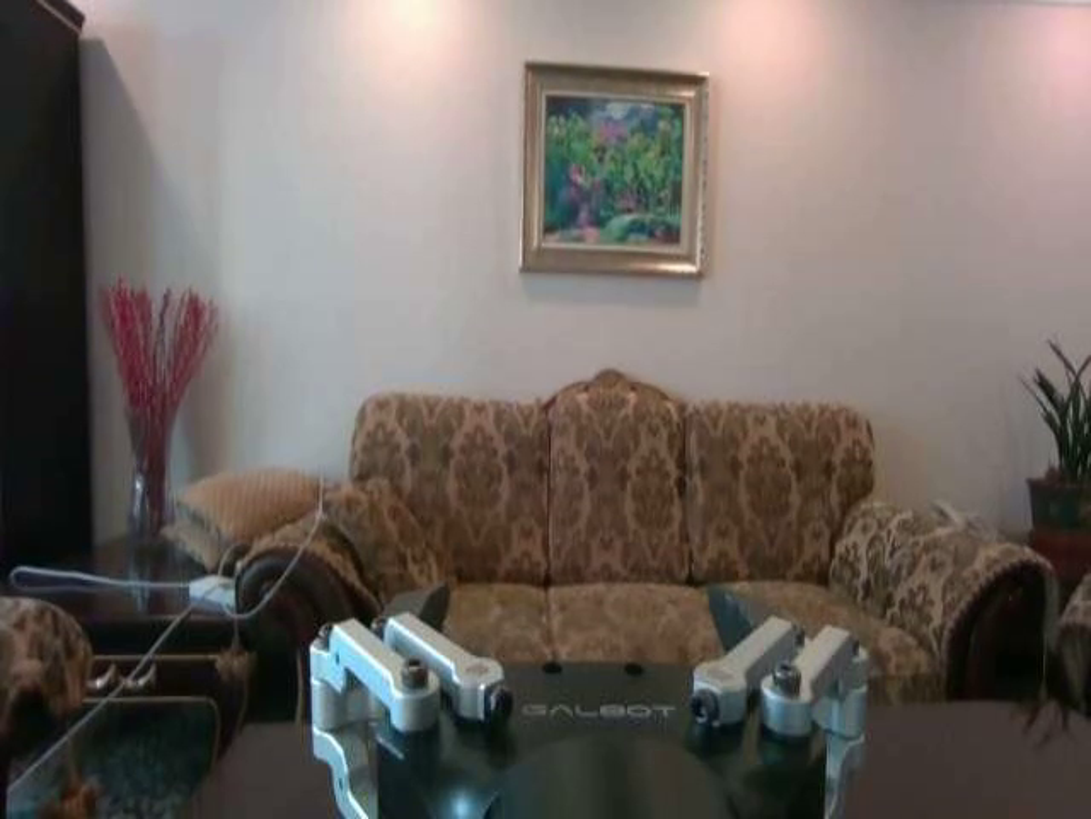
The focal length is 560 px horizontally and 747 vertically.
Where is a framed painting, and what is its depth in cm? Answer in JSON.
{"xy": [614, 166], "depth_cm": 234.6}
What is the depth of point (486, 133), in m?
2.328
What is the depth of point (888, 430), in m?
2.432
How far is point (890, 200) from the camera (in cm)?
240.9
